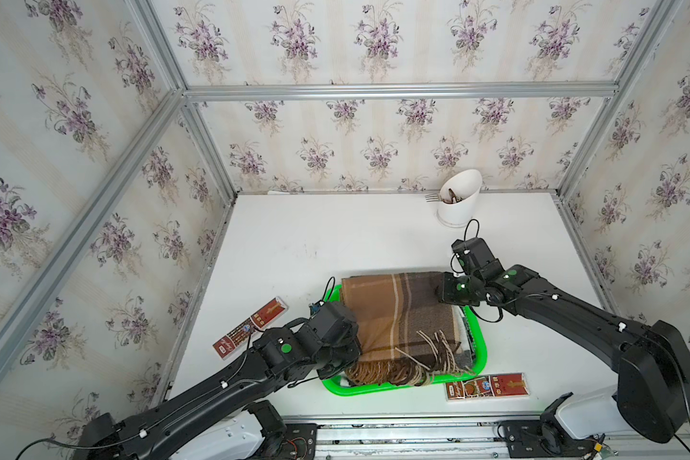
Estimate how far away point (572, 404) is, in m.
0.618
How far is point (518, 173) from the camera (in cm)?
123.3
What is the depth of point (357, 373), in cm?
72.8
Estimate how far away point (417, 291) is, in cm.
85.3
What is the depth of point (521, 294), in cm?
57.8
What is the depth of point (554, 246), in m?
1.100
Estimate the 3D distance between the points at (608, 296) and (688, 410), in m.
0.664
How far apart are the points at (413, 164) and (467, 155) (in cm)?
18.1
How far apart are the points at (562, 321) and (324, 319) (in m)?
0.374
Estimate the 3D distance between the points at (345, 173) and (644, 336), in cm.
95.2
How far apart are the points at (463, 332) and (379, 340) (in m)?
0.194
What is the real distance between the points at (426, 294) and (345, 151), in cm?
55.2
